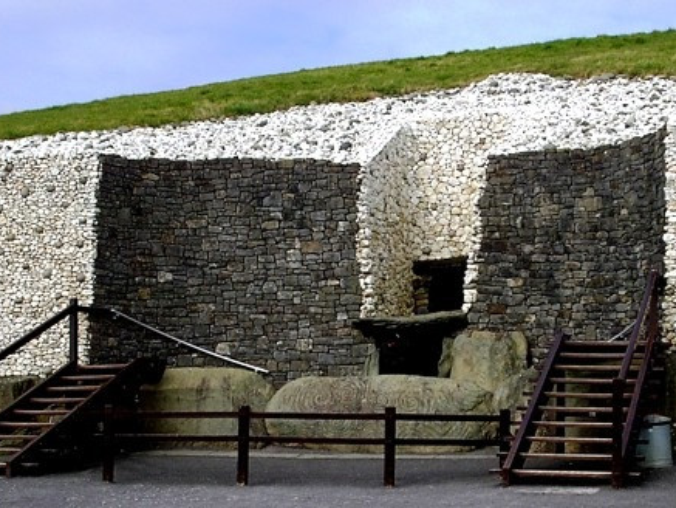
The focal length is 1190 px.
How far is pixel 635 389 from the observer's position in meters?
14.7

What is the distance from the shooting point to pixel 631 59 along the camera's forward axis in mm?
24767

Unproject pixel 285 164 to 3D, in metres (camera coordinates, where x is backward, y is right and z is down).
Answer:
(-21.52, -0.95, -1.61)

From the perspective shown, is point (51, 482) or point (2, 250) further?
point (2, 250)

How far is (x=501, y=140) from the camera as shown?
2176cm

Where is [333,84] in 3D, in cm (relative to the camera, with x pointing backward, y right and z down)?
(-2689, -10, -383)

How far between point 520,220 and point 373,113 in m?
4.97

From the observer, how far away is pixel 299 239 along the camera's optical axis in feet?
69.1

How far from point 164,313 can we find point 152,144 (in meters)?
3.59

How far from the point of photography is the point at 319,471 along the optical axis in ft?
52.8

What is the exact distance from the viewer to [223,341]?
21.0 m

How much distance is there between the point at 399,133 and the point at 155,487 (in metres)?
9.95

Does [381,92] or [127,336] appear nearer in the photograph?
[127,336]

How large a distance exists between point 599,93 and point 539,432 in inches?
311

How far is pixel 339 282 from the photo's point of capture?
20.8 metres

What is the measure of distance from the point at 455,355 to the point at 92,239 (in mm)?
6739

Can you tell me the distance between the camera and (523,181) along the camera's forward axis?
20104 mm

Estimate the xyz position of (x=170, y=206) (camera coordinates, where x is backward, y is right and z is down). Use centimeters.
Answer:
(-2166, -303, -86)

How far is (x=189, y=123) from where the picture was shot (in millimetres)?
24616

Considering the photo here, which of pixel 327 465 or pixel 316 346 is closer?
pixel 327 465

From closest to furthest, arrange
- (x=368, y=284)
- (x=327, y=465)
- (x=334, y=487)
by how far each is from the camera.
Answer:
(x=334, y=487), (x=327, y=465), (x=368, y=284)

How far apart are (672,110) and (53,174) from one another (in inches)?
437

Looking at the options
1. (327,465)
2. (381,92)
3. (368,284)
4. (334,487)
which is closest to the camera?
(334,487)
